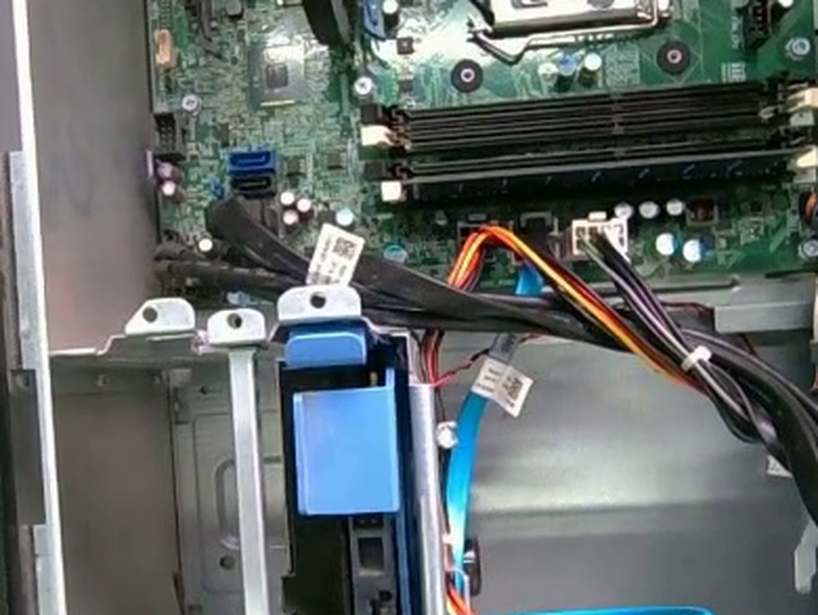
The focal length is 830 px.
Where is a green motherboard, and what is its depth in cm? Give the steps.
Position in the image: (246, 80)
Opposite edges: (154, 80), (814, 80)
Size in pixels = 814 - 154 = 660 px
True size ≈ 24.0 cm
Distance = focal length · true size / size in pixels = 830 · 24.0 / 660 = 30.2 cm
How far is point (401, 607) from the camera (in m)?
0.182
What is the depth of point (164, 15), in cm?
31.7
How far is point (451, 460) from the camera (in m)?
0.267
